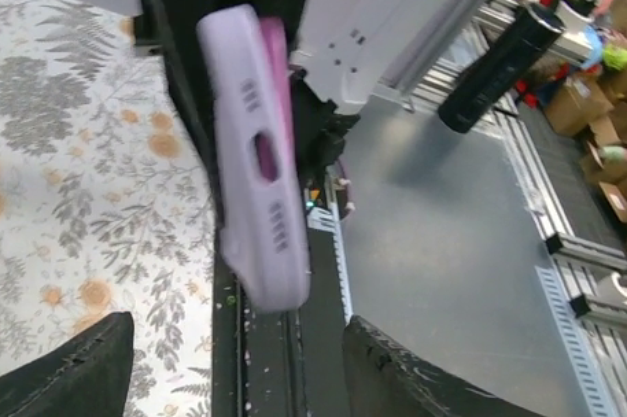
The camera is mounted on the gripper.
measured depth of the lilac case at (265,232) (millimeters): 127
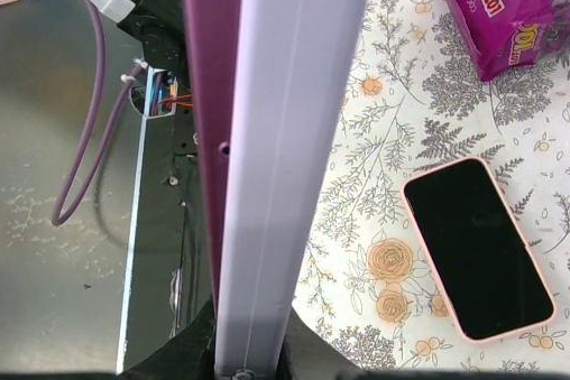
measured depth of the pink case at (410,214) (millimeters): 383
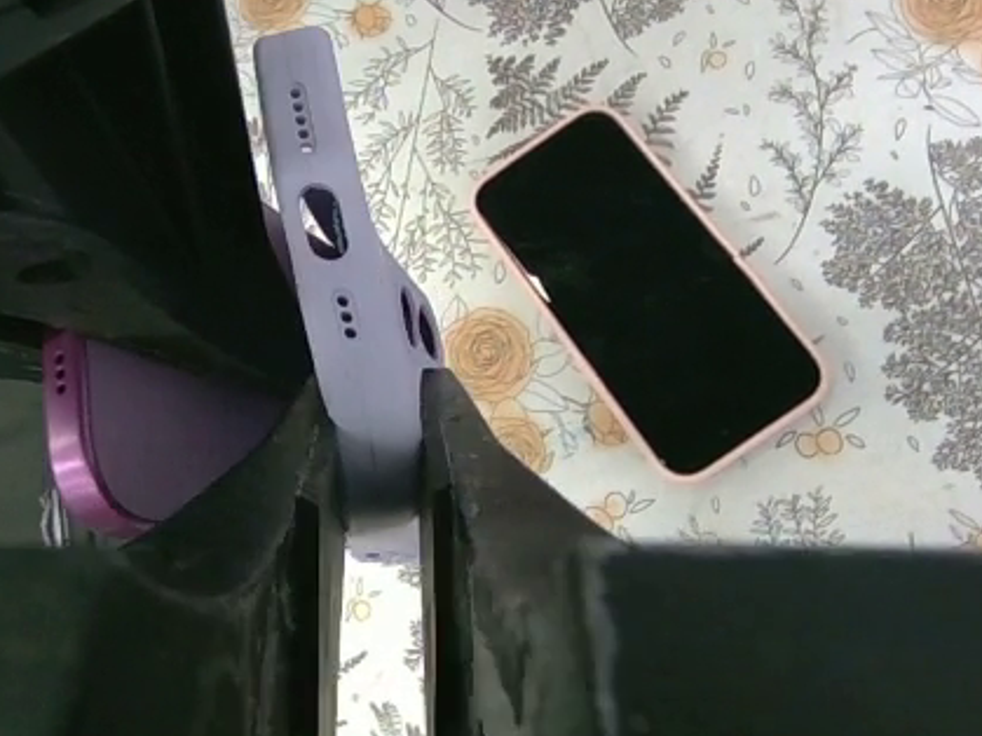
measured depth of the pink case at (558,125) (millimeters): 390
